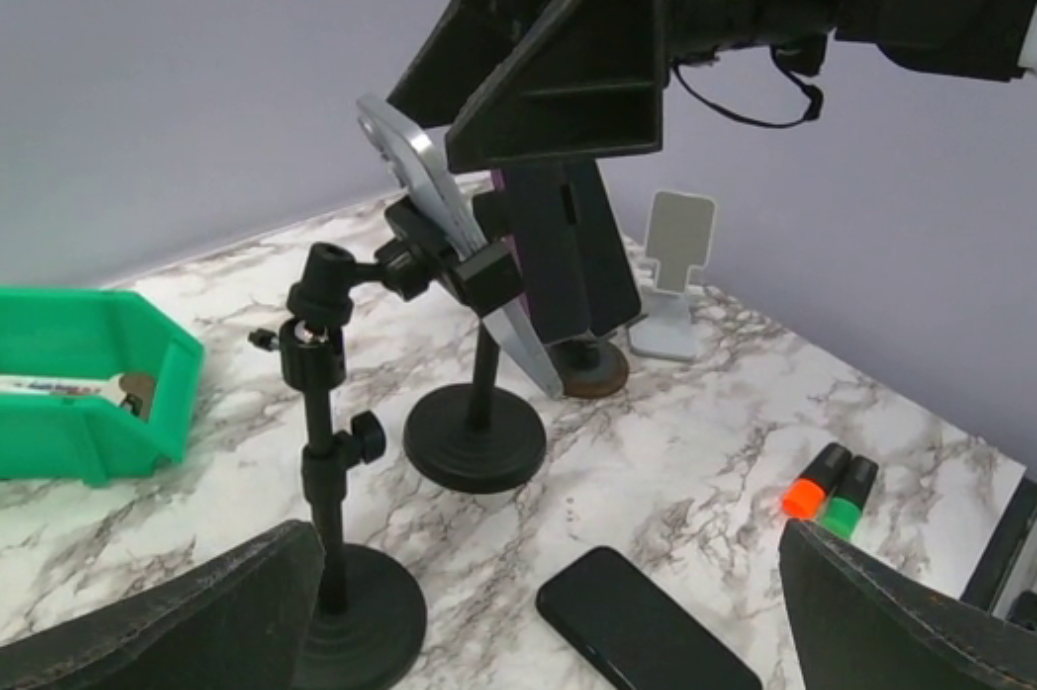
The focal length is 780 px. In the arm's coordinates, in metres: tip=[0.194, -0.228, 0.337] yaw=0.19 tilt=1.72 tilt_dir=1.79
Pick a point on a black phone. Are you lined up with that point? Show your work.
Black phone: pixel (642, 639)
Where the gripper would land if it went straight down: below the image
Error right in the image: about 0.102 m
Error up in the image: about 0.192 m
Image right, in the arm's axes = (cos(yaw), sin(yaw)) = (cos(0.19), sin(0.19)) = (0.982, 0.189)
Image up, in the arm's axes = (-sin(yaw), cos(yaw)) = (-0.189, 0.982)
Move = error right * image right + error up * image up = 0.102 * (0.982, 0.189) + 0.192 * (-0.189, 0.982) = (0.064, 0.208) m
Target = tip + move = (0.194, -0.228) + (0.064, 0.208) = (0.258, -0.020) m
Length of the move = sqrt(0.064^2 + 0.208^2) = 0.218 m
Lined up (within 0.02 m)? 0.218 >= 0.02, so no
